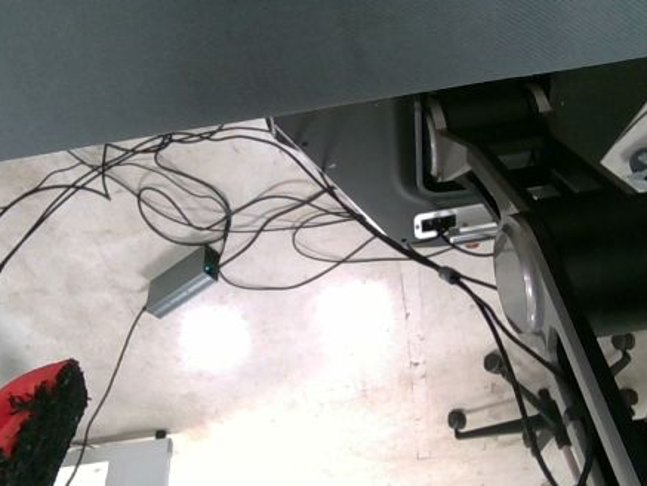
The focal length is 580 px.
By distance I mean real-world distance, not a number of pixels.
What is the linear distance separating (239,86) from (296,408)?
5.662 ft

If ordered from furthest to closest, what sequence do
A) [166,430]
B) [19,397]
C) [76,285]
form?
1. [166,430]
2. [76,285]
3. [19,397]

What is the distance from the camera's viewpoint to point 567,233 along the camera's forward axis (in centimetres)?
48.1

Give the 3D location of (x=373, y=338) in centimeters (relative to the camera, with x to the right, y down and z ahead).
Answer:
(14.0, 26.8, 160.9)

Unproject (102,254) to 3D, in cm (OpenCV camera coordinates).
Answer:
(-50.9, 2.6, 131.8)

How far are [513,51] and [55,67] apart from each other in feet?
0.470

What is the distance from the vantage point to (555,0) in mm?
177

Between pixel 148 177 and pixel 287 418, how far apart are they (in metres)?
0.994

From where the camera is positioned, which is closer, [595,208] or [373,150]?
[595,208]

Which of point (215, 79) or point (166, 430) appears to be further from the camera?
point (166, 430)

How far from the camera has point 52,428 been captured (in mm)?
80

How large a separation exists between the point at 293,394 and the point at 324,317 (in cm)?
37.0

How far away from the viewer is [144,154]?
1.153 m

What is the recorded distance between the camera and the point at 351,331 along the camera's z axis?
158.0 centimetres

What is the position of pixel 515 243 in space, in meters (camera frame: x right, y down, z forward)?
(0.165, 0.001, 0.497)

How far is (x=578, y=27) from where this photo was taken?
18.3 cm

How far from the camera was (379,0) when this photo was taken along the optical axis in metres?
0.171

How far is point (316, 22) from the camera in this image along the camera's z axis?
0.174 meters

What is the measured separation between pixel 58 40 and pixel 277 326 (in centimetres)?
140.2

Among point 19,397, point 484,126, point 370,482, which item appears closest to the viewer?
point 19,397

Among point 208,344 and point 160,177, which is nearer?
point 160,177

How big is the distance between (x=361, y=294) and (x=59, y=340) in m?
0.806

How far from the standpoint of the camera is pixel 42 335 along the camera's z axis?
1484 millimetres
